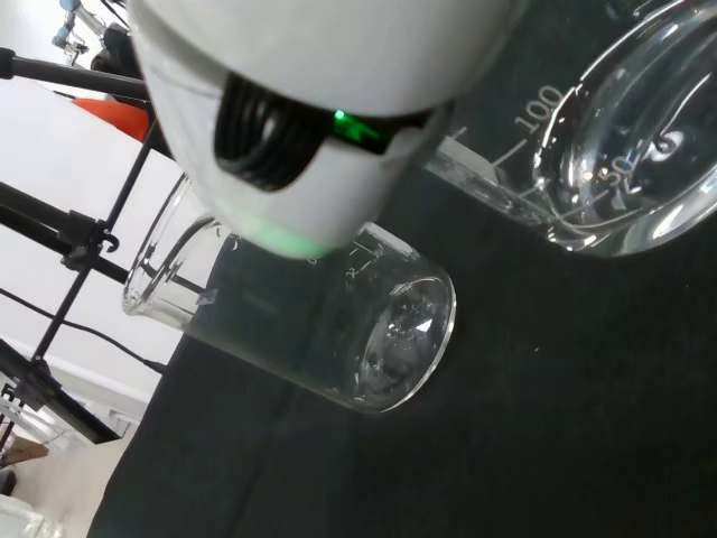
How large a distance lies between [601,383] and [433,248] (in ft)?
0.369

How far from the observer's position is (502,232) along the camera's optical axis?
0.780ft

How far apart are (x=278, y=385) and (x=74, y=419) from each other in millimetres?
397

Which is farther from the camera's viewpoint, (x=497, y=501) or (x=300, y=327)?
(x=300, y=327)

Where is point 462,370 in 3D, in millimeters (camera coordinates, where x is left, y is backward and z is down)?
(-32, -220, 32)

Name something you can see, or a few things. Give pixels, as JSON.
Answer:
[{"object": "held beaker", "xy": [627, 124]}]

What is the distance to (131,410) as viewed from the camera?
2.320 metres

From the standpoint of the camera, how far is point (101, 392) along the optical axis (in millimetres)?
2257

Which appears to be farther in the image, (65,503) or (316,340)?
(65,503)

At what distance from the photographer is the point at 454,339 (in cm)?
23.2

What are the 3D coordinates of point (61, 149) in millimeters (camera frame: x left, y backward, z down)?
(1029, -2369, -416)

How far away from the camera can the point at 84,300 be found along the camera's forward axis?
6.493 ft

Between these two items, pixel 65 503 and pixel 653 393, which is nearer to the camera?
pixel 653 393

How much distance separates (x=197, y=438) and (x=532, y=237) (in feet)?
0.822

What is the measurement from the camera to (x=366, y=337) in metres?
0.252

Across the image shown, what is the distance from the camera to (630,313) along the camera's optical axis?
0.570 feet

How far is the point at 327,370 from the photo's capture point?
0.243 meters

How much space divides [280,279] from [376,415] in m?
0.066
